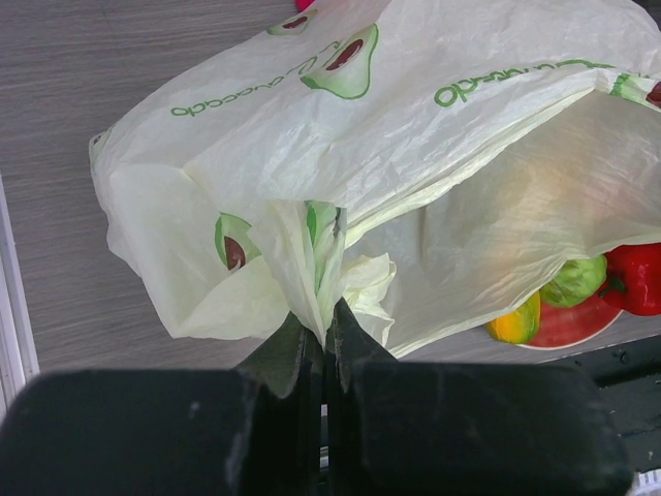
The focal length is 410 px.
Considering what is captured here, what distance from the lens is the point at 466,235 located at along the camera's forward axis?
0.341m

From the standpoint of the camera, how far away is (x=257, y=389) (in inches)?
1.45

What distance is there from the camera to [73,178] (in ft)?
1.220

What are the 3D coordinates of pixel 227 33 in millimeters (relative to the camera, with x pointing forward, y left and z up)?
(393, 101, 211)

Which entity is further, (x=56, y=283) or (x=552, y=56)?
(x=56, y=283)

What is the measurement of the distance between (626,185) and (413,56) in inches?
7.07

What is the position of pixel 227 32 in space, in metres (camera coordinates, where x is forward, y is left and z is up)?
(0.393, 0.101, 0.212)

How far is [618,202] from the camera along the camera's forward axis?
0.902ft

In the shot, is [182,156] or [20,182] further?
[20,182]

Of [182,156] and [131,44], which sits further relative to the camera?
[131,44]

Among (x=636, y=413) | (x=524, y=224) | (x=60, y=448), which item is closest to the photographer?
(x=60, y=448)

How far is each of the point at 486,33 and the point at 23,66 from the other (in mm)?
402

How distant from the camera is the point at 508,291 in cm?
29.9

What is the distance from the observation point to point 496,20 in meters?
0.195

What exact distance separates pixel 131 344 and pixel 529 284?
0.348 meters

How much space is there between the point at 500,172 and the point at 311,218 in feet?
0.832

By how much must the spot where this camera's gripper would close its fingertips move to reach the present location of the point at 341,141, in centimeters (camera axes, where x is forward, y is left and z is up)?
(2.1, -0.8, 6.4)

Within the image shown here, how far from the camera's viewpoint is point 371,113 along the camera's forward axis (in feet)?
0.584

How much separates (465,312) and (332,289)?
0.204 metres

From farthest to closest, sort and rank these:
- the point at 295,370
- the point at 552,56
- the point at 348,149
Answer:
the point at 552,56
the point at 348,149
the point at 295,370

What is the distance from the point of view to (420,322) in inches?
12.13

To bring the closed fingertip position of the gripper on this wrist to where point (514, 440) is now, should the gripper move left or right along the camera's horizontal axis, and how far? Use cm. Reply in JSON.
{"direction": "right", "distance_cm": 1.7}

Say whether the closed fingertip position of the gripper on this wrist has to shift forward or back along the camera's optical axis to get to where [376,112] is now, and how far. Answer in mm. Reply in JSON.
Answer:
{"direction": "forward", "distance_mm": 27}

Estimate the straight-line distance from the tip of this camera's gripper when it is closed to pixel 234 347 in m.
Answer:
0.267

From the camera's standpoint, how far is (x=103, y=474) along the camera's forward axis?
29 millimetres

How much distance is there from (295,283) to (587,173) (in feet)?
0.854

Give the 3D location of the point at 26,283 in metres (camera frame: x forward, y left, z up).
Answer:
(0.365, 0.278, -0.031)
